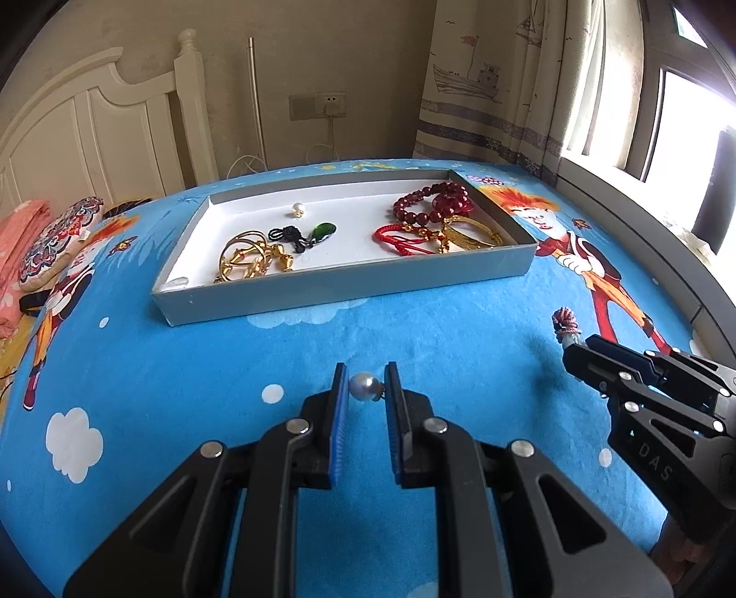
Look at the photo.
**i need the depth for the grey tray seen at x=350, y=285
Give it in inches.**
Approximately 7.2 in

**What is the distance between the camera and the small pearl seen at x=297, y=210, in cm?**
Approximately 27.4 cm

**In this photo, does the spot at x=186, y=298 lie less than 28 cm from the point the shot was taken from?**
Yes

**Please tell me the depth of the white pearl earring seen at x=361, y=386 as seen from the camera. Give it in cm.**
Approximately 11.4 cm

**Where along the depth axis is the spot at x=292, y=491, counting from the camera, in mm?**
Approximately 53 mm

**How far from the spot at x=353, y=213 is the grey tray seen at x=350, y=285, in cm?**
Approximately 12.8 cm

